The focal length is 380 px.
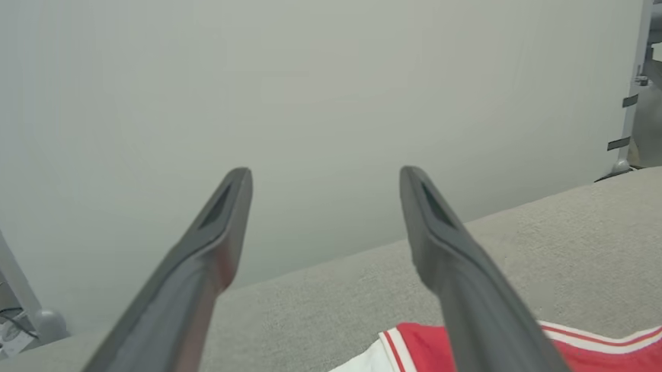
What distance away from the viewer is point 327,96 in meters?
0.589

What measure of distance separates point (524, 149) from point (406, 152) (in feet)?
0.850

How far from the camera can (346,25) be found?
552 mm

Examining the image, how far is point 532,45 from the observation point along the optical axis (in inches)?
25.91

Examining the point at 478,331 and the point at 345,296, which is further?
the point at 345,296

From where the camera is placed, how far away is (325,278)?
429 mm

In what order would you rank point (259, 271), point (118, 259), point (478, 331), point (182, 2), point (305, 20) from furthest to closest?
point (259, 271), point (118, 259), point (305, 20), point (182, 2), point (478, 331)

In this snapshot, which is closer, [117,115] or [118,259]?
[117,115]

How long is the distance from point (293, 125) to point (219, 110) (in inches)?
4.66

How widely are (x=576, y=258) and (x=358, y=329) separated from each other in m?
0.241

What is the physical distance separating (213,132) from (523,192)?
634 millimetres

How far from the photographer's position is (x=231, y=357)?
0.335 meters

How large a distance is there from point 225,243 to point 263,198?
55.3 centimetres

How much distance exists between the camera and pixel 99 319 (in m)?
0.638

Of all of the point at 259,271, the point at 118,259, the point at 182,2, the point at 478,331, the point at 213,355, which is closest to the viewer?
the point at 478,331

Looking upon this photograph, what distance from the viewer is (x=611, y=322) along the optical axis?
32.2 centimetres

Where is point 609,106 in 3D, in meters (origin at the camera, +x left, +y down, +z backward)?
(-0.571, -0.164, -0.769)

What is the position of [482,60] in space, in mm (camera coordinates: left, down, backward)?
(-263, -220, -643)

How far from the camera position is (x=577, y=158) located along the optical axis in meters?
0.804

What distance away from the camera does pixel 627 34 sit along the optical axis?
0.708 meters

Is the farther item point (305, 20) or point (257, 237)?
point (257, 237)

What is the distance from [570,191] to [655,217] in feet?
0.398

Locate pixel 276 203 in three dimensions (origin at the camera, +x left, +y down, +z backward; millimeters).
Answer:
(96, 30, -643)
